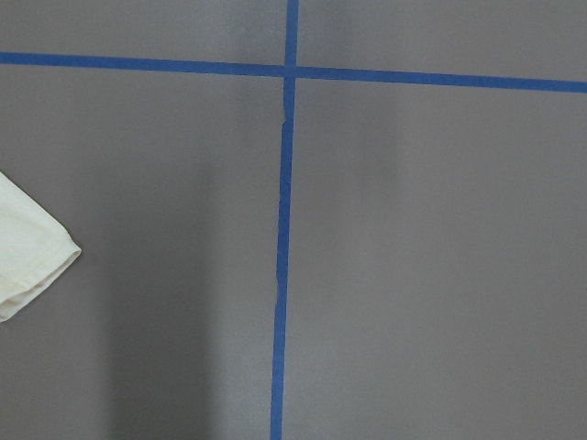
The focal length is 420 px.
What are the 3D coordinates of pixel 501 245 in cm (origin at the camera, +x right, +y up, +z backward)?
(18.3, -2.4, -37.5)

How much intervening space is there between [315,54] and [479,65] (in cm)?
14.6

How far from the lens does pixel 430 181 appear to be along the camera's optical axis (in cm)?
37.3

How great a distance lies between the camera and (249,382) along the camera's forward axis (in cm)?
36.4

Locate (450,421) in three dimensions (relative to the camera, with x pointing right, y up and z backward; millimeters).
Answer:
(137, -178, -372)

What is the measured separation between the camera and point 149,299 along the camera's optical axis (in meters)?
0.361

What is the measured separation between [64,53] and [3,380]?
28.1 cm

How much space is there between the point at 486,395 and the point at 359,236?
0.594 feet

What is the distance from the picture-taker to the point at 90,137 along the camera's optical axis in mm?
360

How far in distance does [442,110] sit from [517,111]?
0.224ft

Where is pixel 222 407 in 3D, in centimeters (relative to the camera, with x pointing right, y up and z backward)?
(-6.2, -16.2, -36.2)

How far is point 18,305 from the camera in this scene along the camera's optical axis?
1.149 ft

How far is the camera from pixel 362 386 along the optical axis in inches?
14.50

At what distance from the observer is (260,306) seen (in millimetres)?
365

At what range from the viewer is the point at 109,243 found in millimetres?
360

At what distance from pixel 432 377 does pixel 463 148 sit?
7.98 inches

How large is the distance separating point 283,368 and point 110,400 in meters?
0.149

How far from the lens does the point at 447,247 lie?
14.69 inches
